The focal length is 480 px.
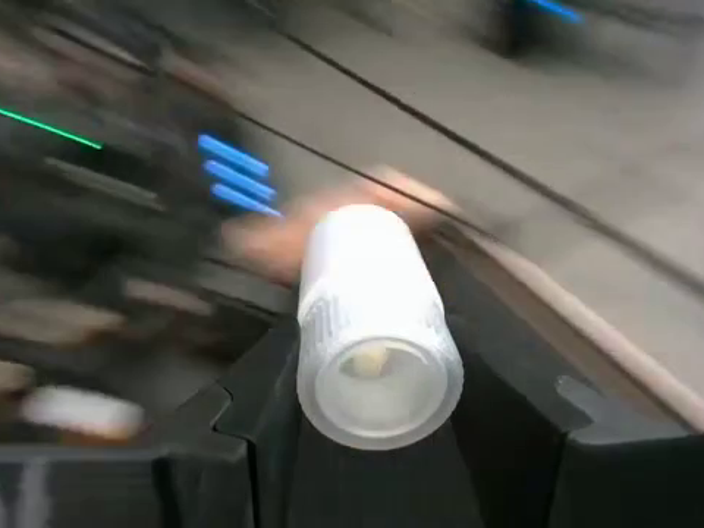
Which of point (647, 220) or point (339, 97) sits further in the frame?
point (339, 97)

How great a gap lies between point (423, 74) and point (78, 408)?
119.85 inches

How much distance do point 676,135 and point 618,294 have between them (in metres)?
1.158

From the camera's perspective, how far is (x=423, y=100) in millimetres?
2843

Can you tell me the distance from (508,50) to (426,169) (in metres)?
1.417

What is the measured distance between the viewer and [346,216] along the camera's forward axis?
133 mm

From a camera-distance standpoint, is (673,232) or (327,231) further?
(673,232)

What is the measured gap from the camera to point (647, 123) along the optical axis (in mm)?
2408

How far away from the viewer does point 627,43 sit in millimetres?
3032

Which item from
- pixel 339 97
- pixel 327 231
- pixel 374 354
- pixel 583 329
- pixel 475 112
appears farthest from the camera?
pixel 339 97

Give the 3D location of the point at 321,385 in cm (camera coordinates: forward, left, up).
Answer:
(8.9, 0.6, -2.2)

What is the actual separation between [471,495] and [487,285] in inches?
10.51

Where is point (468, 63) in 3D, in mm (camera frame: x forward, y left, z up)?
(3147, -768, 1321)

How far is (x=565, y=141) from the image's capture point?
237.5 cm

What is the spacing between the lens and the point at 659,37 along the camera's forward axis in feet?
9.950

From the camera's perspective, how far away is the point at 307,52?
11.848 feet

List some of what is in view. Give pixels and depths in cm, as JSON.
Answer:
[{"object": "white medicine bottle", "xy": [376, 330], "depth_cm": 8.7}]

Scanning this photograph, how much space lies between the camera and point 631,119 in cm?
244.7
